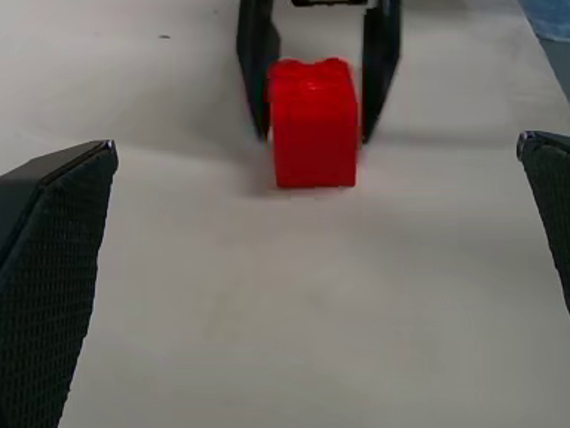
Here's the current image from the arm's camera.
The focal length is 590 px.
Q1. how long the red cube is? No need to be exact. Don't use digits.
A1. five centimetres

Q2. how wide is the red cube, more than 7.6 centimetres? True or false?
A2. false

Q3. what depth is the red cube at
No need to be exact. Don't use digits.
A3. twenty-one centimetres

